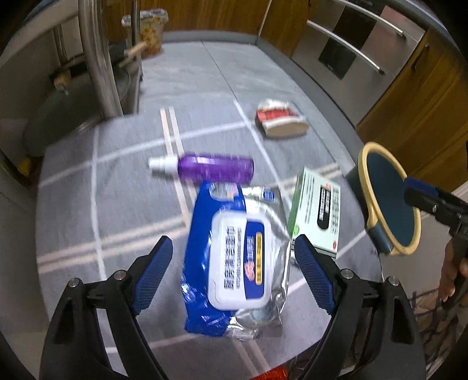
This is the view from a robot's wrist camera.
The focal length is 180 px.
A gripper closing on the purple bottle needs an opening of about 3.5 cm.
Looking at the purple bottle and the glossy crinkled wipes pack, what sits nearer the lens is the glossy crinkled wipes pack.
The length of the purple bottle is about 12.7 cm.
